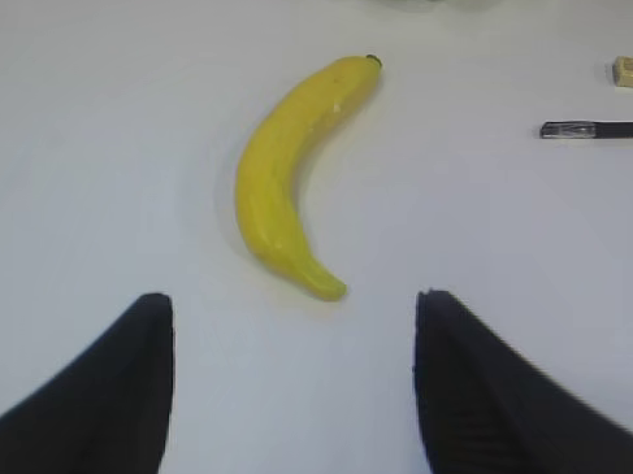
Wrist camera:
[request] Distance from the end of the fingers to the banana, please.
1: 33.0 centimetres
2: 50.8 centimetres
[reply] 1
